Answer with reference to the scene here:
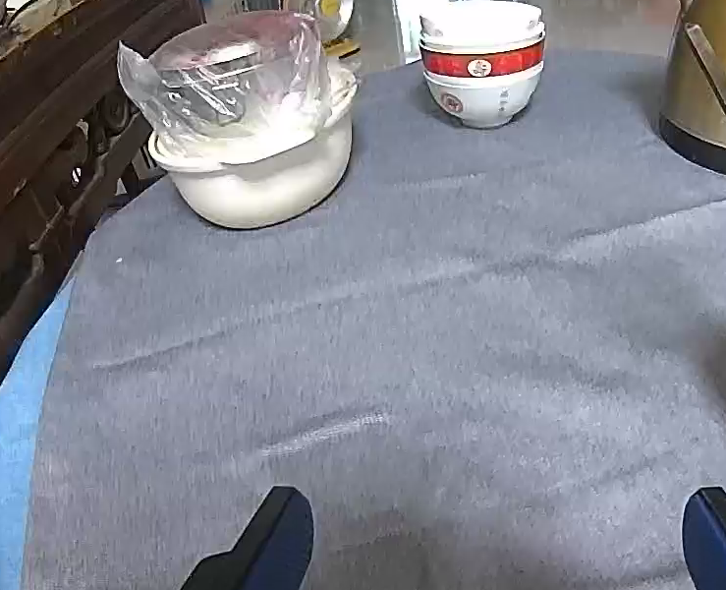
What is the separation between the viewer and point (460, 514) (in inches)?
11.01

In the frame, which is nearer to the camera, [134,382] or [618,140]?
[134,382]

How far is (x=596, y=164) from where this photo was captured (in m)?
0.48

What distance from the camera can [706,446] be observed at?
0.27 meters

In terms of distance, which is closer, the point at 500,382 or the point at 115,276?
the point at 500,382

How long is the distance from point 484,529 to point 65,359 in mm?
333

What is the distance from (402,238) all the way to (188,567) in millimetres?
277

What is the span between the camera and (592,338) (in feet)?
1.13

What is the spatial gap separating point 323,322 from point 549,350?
149mm

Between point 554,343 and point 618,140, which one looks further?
point 618,140

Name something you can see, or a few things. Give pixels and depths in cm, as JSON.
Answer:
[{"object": "table", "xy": [495, 301], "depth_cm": 38.5}]

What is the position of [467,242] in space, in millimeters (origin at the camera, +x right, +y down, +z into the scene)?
(75, -39, 435)

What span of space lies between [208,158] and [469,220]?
0.20 metres

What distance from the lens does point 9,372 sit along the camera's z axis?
0.43 meters

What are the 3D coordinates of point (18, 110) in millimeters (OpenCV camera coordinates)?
(-327, -170, 476)

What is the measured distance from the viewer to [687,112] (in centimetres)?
45.3

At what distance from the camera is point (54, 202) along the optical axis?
1.766 ft

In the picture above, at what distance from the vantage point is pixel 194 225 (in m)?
0.53
